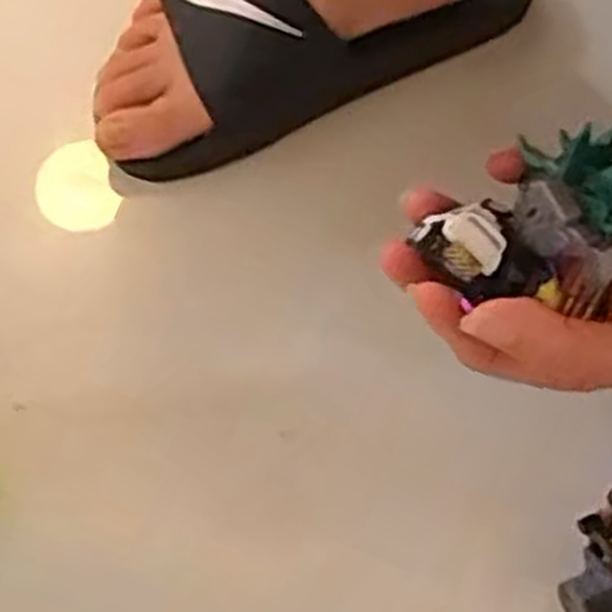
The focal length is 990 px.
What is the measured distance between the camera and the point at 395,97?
0.519m

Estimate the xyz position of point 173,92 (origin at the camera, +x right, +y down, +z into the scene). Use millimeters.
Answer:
(-67, -107, 493)

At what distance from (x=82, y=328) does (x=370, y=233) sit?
0.145 meters

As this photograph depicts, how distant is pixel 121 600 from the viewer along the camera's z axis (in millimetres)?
424

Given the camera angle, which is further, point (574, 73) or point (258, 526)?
point (574, 73)

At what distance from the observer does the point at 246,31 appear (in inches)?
19.70

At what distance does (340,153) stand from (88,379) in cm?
16.7

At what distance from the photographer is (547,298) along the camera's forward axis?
34.5 centimetres

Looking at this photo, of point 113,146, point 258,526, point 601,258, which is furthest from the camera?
point 113,146

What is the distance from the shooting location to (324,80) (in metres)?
0.509

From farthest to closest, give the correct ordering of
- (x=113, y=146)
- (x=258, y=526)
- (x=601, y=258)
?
(x=113, y=146), (x=258, y=526), (x=601, y=258)

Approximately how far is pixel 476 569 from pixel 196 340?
162 millimetres

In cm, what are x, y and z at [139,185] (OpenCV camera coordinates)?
(-8.3, -6.0, 49.1)

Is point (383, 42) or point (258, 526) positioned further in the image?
point (383, 42)

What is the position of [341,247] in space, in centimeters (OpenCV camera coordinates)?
(1.7, -2.8, 47.7)

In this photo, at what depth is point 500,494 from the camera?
0.433 m

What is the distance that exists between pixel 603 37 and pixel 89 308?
298mm

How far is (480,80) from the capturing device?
20.55 inches

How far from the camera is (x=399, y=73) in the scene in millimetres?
523

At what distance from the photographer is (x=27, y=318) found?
1.554 feet

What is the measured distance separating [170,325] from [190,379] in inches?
1.13

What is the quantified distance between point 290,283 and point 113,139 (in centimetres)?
11.4

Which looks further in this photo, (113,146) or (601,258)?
(113,146)
